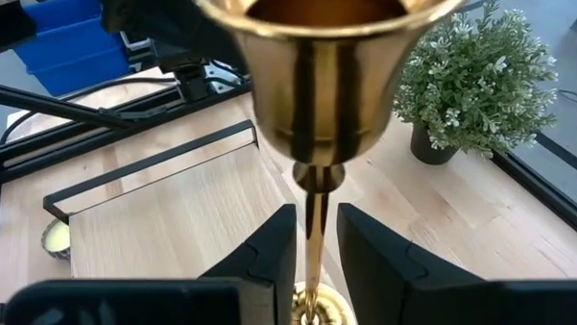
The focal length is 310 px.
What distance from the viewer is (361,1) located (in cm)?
6.9

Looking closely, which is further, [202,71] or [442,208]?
[202,71]

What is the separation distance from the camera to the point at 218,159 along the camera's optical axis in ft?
1.078

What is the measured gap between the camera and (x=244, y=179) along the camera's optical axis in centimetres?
31.2

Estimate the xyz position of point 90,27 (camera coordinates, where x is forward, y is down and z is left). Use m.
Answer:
(1.775, -0.788, 1.156)

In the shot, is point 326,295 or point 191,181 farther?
point 191,181

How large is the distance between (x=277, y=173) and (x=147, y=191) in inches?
8.86

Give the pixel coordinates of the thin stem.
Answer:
[313,229]

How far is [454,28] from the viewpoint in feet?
1.142

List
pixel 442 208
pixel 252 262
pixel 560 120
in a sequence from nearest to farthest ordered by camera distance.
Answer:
pixel 252 262
pixel 442 208
pixel 560 120

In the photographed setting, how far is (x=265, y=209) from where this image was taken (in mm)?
290

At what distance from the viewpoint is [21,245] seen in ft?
1.438

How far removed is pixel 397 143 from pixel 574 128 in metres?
1.743

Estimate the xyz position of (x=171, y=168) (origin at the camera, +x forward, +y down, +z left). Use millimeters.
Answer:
(323, 7, 123)

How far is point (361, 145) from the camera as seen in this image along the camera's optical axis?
6.6 cm

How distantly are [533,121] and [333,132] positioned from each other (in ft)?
1.332

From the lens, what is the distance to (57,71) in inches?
71.85

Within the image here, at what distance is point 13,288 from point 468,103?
611 mm
